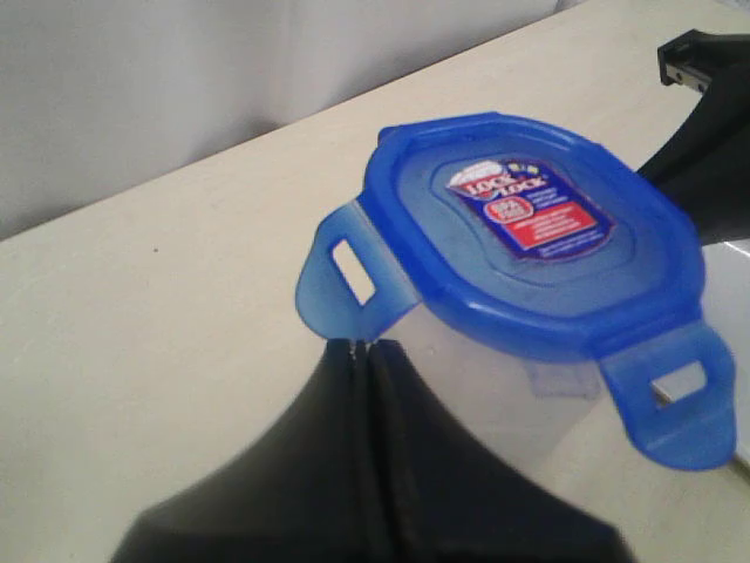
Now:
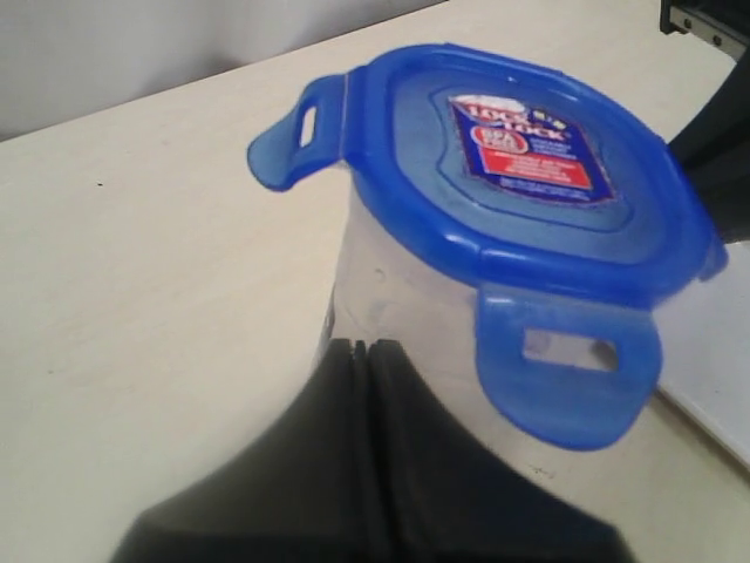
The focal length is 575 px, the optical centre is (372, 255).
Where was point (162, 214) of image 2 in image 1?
[213, 274]
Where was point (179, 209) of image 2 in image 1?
[229, 269]
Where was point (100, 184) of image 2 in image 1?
[155, 250]
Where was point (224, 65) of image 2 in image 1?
[265, 126]
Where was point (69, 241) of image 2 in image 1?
[129, 306]
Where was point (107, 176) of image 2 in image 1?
[161, 241]
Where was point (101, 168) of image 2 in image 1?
[156, 234]
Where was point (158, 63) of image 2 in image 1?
[205, 131]
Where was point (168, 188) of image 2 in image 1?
[217, 249]
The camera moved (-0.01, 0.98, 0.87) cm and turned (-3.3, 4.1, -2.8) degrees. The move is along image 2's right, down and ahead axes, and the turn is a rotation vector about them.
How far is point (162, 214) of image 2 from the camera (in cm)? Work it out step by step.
Match in image 1: (213, 274)
Lens distortion: small
With the camera's turn undone = (213, 274) rotated by (3.3, -4.1, 2.8) degrees = (168, 232)
Shift in y = 232 − 214 = 18 px
Pixels from centre = 232 − 255 = -23 px
Depth = (focal length × move down − pixels from centre × move ahead) / shift = (575 × 0.98 − (-23) × 0.87) / 18 = (563.5 − (-20.01)) / 18 = 583.51 / 18 = 32.4 cm
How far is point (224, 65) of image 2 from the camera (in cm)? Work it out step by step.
Match in image 1: (265, 126)
Lens distortion: small
With the camera's turn undone = (265, 126) rotated by (3.3, -4.1, 2.8) degrees = (227, 82)
Shift in y = 82 − 65 = 17 px
Pixels from centre = 82 − 255 = -173 px
Depth = (focal length × move down − pixels from centre × move ahead) / shift = (575 × 0.98 − (-173) × 0.87) / 17 = (563.5 − (-150.51)) / 17 = 714.01 / 17 = 42.0 cm
